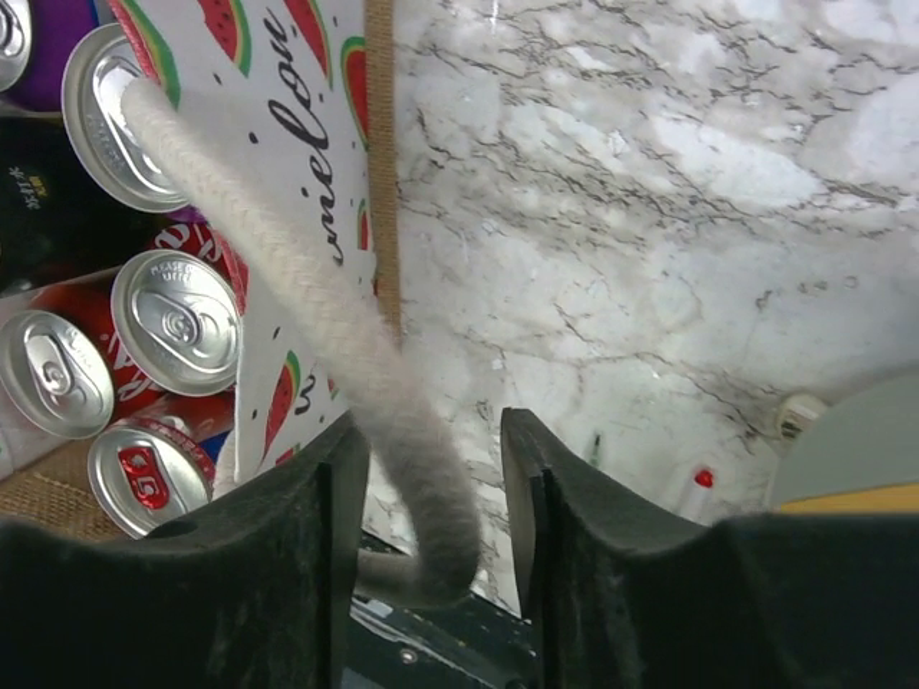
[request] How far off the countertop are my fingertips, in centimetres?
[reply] The drop is 14.7 cm.
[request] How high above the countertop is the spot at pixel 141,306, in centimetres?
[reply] It's 11.7 cm up.
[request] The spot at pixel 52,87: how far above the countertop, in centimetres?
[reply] Its height is 11.1 cm.
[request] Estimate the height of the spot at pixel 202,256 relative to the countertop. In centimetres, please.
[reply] It's 11.2 cm up.
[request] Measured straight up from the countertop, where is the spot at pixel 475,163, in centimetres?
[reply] Its height is 0.0 cm.
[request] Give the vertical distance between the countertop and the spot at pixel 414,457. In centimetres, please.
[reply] It's 19.3 cm up.
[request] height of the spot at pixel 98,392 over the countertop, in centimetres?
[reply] It's 11.7 cm up.
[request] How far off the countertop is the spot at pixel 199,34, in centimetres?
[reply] Its height is 12.9 cm.
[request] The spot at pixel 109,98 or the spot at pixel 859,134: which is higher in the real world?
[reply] The spot at pixel 109,98 is higher.
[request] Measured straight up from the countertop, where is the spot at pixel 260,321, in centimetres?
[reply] It's 14.2 cm up.
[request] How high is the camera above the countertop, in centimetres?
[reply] The camera is at 27.4 cm.
